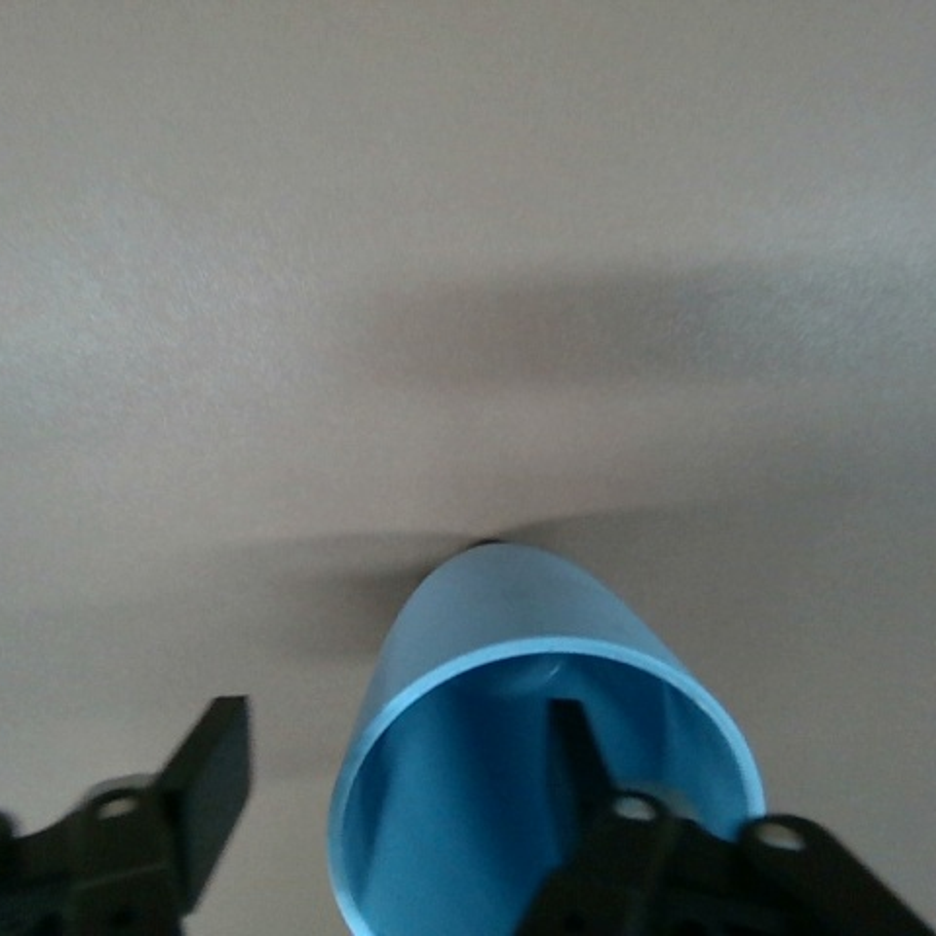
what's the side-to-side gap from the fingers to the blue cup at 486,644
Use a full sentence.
The off-center distance of the blue cup at 486,644 from the gripper centerline is 0.017 metres to the right.

